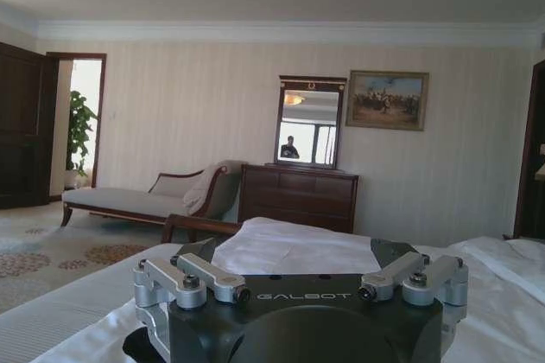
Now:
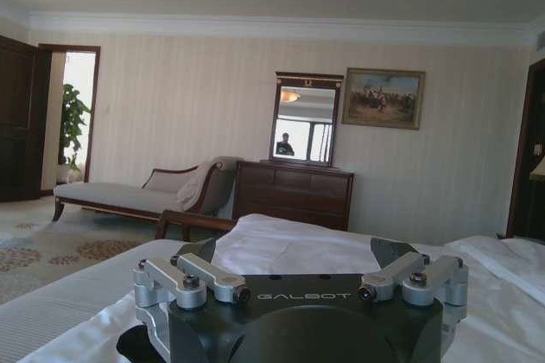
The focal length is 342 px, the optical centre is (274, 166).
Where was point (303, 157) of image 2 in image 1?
[308, 160]
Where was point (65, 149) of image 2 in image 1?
[72, 155]
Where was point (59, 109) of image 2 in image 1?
[66, 116]
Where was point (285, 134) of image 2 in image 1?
[290, 137]
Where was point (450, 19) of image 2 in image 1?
[452, 20]
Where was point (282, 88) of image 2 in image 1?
[286, 92]
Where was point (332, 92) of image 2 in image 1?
[336, 94]
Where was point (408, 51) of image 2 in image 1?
[411, 53]
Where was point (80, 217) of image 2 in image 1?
[88, 222]
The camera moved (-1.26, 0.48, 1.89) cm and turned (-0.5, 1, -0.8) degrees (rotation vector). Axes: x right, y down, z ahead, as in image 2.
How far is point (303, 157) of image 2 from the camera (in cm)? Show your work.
Same point in image 1: (308, 160)
Lens distortion: small
With the camera's turn undone = (308, 160) rotated by (0.5, -1, 0.8) degrees = (302, 157)
Shift in x = 302 - 303 = -1 px, too small to triangulate
Estimated depth ≈ 371.7 cm
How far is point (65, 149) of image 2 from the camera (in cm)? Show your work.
Same point in image 1: (72, 155)
Lens distortion: small
With the camera's turn undone = (72, 155) rotated by (0.5, -1, 0.8) degrees = (64, 149)
Shift in x = 64 - 65 = -1 px, too small to triangulate
Estimated depth ≈ 481.6 cm
